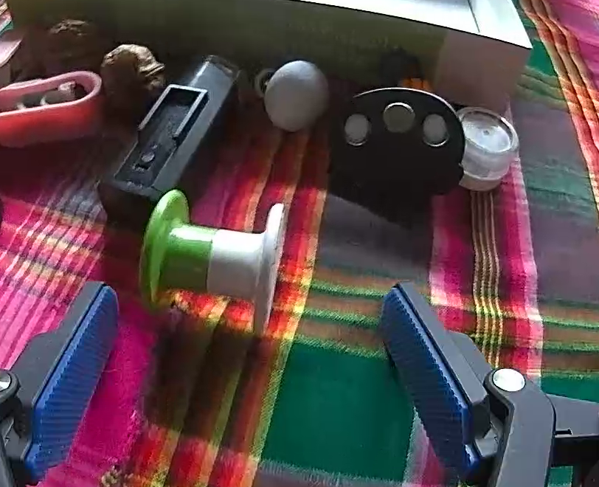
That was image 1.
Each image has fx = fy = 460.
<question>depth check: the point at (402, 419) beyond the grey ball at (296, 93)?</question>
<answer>no</answer>
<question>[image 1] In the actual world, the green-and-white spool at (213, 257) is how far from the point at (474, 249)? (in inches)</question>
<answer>roughly 3.4 inches</answer>
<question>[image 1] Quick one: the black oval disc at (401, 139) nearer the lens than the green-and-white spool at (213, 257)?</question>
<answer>no</answer>
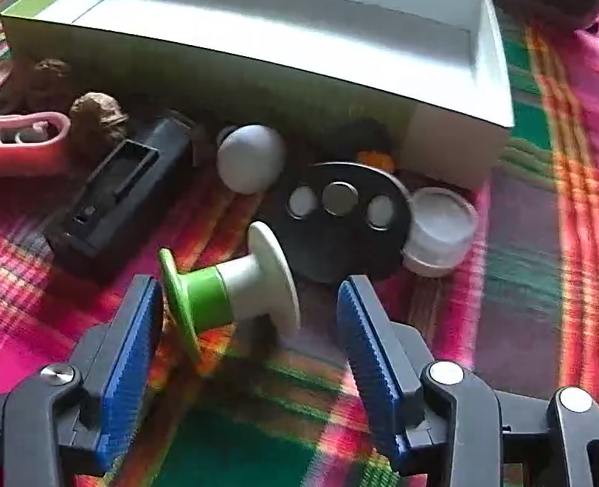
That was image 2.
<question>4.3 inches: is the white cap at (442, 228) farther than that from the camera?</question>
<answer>yes</answer>
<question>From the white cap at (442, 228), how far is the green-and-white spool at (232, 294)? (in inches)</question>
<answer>roughly 2.8 inches</answer>
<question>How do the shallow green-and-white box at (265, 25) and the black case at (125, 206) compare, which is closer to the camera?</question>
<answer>the black case</answer>
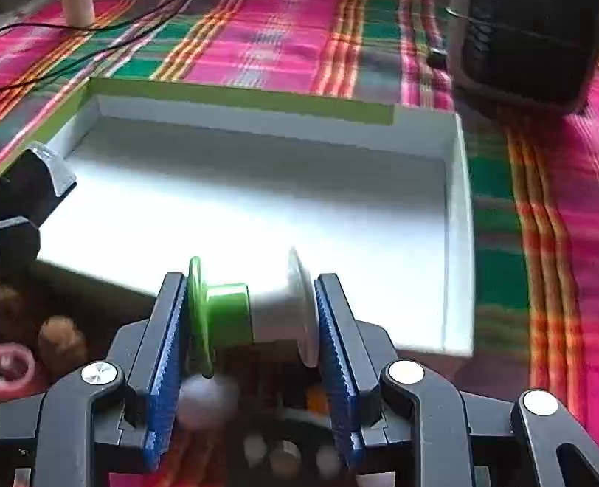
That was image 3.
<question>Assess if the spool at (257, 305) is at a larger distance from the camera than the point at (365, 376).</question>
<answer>yes</answer>
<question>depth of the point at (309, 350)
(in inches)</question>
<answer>roughly 4.3 inches</answer>
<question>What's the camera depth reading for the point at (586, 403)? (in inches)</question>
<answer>roughly 6.5 inches</answer>
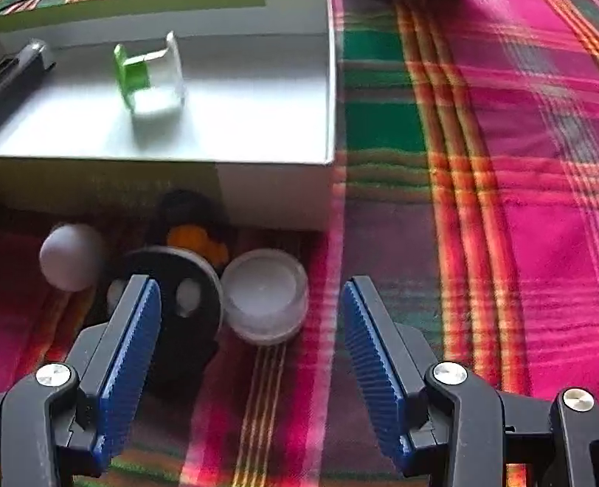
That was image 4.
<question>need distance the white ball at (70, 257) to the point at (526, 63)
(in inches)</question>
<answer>roughly 10.4 inches</answer>
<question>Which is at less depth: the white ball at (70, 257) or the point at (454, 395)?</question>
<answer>the point at (454, 395)</answer>
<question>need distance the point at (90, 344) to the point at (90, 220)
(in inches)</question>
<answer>roughly 3.9 inches</answer>
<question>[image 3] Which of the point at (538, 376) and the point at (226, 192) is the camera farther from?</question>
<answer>the point at (226, 192)</answer>
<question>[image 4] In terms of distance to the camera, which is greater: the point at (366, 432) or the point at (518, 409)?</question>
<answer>the point at (366, 432)</answer>
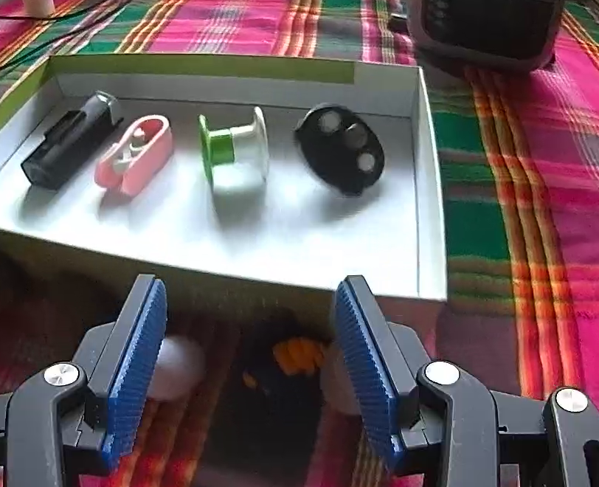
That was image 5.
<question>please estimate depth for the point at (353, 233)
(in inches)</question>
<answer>roughly 8.0 inches</answer>
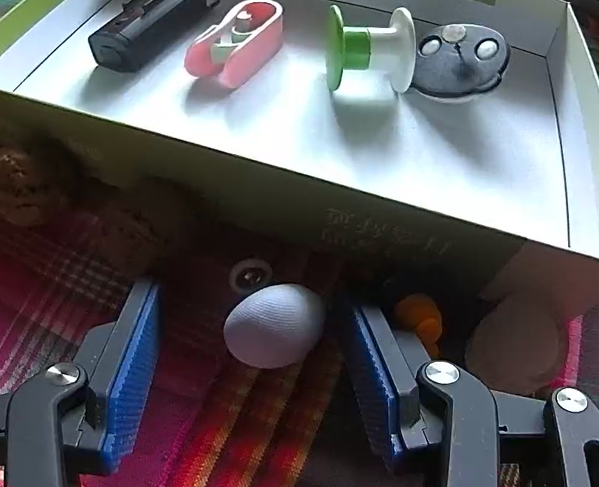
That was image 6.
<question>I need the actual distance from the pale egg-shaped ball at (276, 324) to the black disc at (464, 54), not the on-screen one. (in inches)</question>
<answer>roughly 5.0 inches</answer>
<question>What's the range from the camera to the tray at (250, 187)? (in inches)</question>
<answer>roughly 4.6 inches</answer>
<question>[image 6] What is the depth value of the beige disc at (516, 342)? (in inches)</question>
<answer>roughly 4.3 inches</answer>
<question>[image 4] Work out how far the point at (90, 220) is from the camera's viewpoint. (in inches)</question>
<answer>roughly 6.8 inches</answer>
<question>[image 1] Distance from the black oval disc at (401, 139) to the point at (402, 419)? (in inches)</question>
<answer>roughly 3.3 inches</answer>
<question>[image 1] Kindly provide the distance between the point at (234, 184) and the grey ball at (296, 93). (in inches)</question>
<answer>roughly 1.5 inches</answer>
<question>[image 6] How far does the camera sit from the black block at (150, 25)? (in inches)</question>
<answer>roughly 6.5 inches</answer>
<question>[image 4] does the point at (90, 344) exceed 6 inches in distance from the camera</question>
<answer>no</answer>
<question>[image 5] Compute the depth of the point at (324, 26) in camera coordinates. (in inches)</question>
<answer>roughly 13.0 inches</answer>
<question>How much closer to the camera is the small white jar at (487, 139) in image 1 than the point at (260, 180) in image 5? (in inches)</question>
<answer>3.0 inches</answer>
